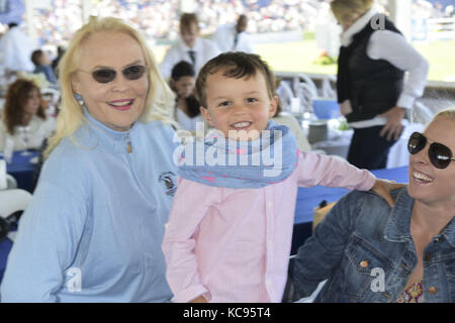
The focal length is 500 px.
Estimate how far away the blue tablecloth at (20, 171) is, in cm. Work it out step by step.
Edges: (31, 150), (31, 193)
True size ≈ 26.6 cm
Apparent size = 193 - 150 = 43 px
Distance = focal length × true size / apparent size = 500 × 26.6 / 43 = 309.3 cm
